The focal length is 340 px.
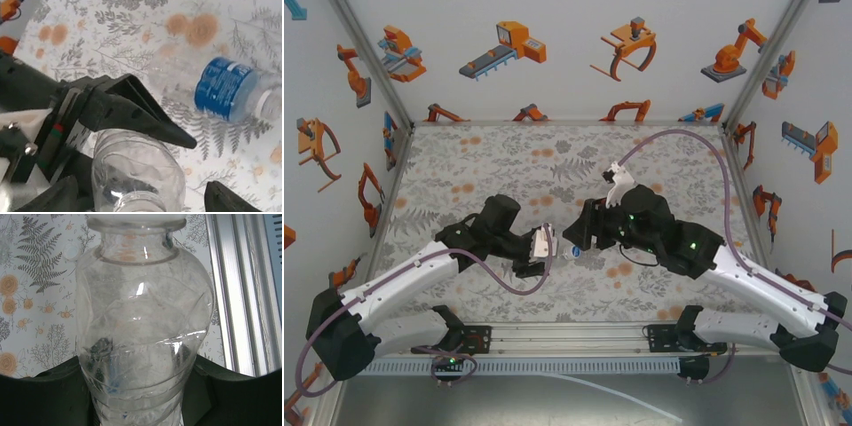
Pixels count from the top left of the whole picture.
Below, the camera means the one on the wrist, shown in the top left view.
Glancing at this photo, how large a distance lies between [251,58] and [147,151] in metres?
0.254

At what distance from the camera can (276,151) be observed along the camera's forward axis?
0.380 metres

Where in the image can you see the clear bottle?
(130,166)

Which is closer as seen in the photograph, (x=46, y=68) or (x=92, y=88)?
(x=92, y=88)

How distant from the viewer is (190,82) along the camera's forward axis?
0.461 meters

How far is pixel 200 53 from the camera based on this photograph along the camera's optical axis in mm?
464

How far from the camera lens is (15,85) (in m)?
0.225

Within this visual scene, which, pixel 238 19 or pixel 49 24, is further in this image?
pixel 49 24

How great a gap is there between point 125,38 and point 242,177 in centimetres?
27.7

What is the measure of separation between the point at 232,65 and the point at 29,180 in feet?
0.914

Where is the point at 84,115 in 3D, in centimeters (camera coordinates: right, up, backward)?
(-3.2, -0.6, -19.5)

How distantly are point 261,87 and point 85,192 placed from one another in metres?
0.250

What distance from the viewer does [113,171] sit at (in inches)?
8.31

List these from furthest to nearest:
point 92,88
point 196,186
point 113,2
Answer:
point 113,2
point 196,186
point 92,88

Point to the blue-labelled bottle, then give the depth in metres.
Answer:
[231, 90], 0.363 metres

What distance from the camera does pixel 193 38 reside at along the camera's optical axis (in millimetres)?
476

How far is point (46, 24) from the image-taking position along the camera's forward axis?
667mm

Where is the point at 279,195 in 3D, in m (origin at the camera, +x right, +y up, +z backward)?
(0.152, -0.097, -0.366)

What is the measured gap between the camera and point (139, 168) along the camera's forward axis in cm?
21.1
